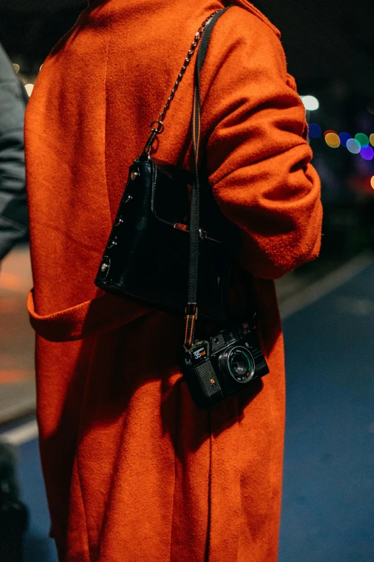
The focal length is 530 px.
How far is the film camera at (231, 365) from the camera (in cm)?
100.0
